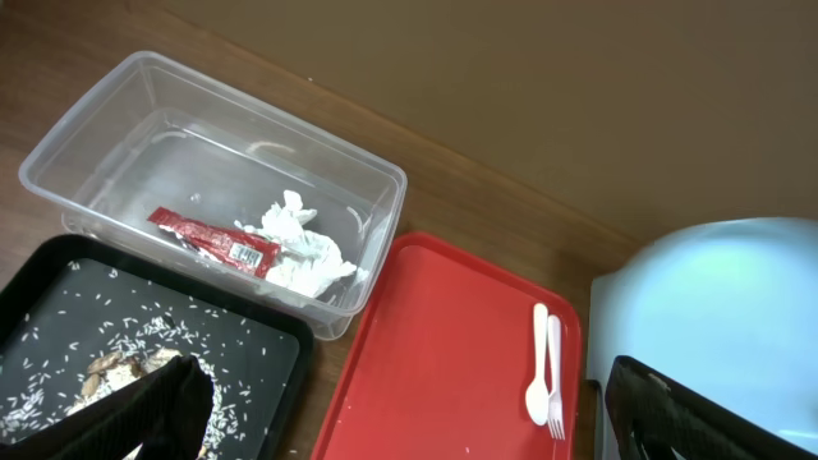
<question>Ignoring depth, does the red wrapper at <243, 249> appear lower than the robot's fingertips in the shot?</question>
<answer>no</answer>
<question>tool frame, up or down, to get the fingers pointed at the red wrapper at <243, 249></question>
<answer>down</answer>
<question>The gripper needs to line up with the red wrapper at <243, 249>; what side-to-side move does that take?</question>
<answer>178 mm left</answer>
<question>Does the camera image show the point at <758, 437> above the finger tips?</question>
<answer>no</answer>
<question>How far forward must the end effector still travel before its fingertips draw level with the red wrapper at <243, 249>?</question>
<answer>318 mm</answer>
